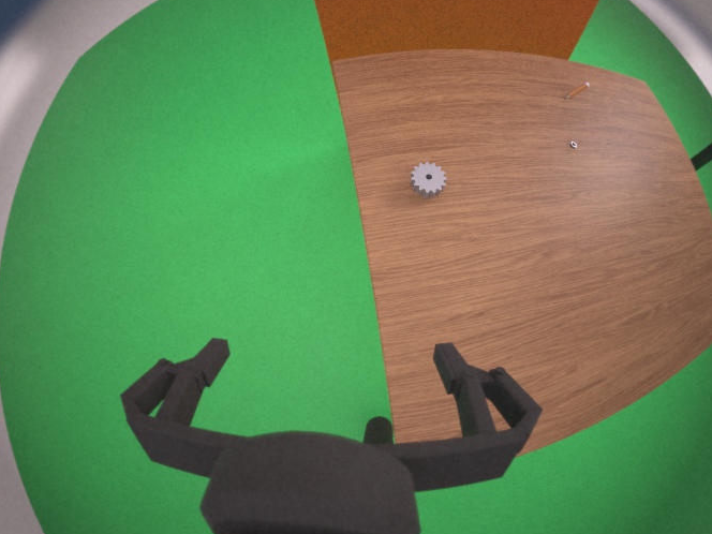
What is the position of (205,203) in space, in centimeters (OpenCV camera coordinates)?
(-65.6, -28.2, 111.3)

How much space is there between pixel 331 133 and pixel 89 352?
5.576ft

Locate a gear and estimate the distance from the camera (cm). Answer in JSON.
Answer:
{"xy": [428, 180], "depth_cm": 31.2}

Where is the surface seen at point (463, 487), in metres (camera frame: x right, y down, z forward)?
(0.398, 0.797, 0.775)

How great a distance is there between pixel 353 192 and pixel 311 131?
365 millimetres

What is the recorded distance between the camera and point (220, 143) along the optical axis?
3.872 ft

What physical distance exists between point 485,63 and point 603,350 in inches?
18.69

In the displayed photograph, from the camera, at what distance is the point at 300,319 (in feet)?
3.172

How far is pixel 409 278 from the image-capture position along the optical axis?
0.309m

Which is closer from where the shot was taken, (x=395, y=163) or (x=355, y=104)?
(x=395, y=163)

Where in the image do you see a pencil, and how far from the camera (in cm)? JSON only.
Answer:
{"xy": [577, 90], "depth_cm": 33.6}

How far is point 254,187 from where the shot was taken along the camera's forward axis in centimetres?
110.0

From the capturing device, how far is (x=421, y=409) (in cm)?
27.7

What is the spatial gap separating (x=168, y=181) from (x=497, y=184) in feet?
4.696

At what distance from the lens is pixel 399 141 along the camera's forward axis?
34.7 centimetres

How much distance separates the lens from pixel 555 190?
313mm

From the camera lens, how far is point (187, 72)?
1.386 m

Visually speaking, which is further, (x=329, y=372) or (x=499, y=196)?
(x=329, y=372)

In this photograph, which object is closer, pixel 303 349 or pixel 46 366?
pixel 303 349
